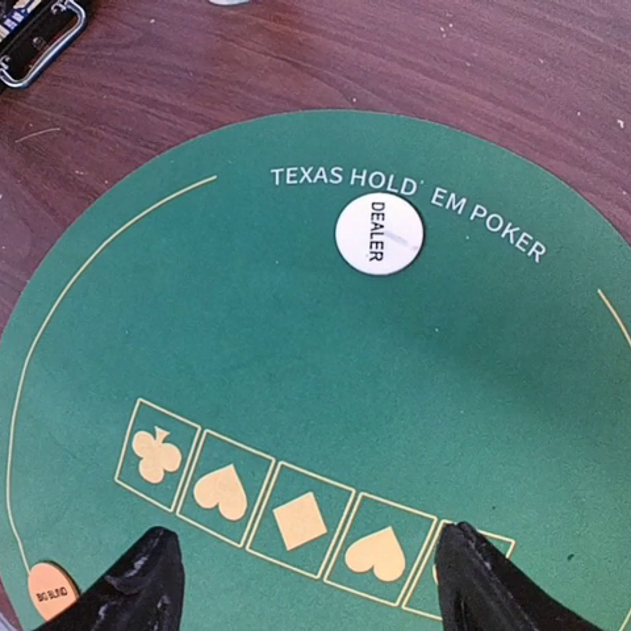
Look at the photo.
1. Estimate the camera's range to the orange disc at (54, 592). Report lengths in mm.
Depth: 229 millimetres.
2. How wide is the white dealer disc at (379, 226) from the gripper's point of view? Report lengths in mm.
Roughly 48 millimetres.
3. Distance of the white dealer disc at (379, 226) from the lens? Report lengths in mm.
Roughly 237 millimetres.
